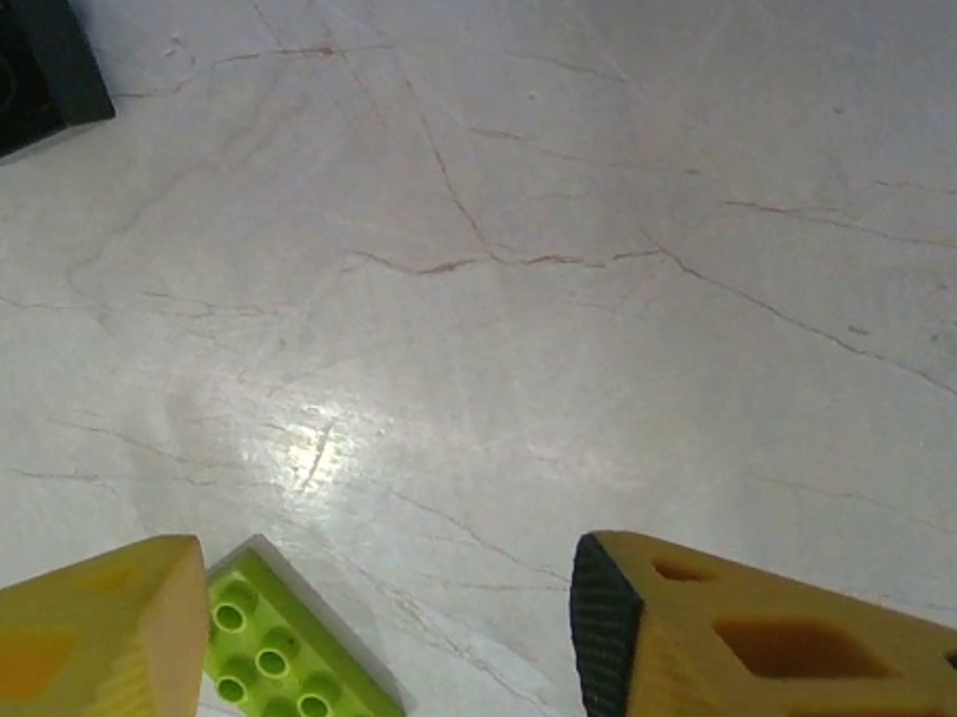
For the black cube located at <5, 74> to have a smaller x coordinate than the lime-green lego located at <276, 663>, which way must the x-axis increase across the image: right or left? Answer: Right.
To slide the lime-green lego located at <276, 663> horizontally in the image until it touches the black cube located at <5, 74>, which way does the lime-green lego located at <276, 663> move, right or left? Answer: Left.
